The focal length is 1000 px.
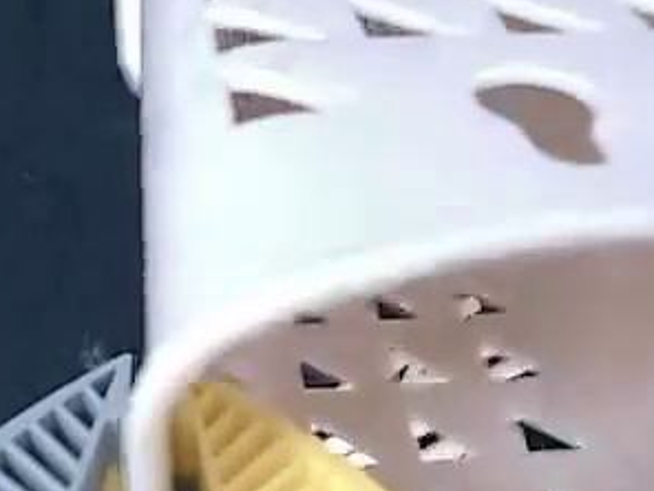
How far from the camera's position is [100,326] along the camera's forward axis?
25.0 cm

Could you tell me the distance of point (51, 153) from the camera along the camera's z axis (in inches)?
9.51

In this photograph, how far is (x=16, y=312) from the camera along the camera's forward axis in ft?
0.806

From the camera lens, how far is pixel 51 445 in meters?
0.106

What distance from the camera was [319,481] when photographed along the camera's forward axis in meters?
0.103

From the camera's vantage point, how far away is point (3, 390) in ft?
0.814
